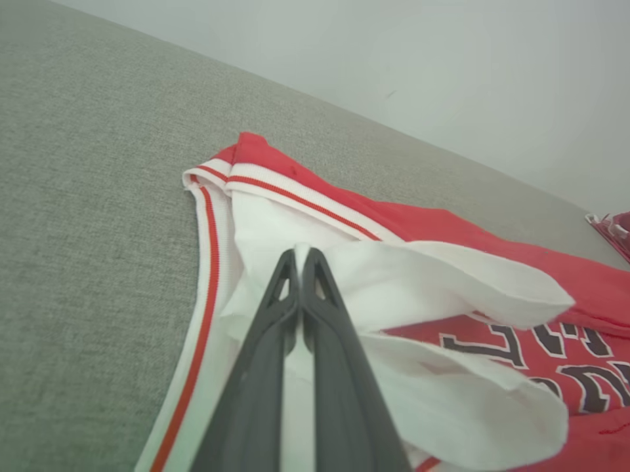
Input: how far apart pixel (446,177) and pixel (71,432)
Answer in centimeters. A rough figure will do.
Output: 35 cm.
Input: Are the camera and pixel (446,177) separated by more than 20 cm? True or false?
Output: True.
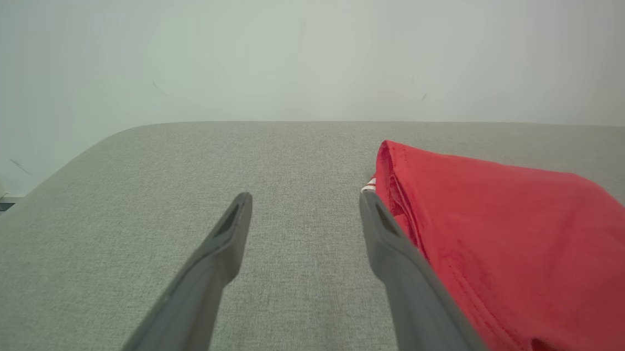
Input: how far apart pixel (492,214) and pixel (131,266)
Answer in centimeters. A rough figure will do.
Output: 28 cm.
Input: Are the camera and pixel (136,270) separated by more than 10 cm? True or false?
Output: True.
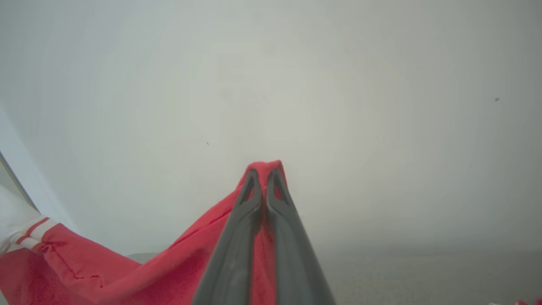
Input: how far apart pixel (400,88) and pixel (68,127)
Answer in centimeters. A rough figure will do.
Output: 98 cm.
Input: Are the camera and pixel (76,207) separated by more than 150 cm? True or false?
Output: False.
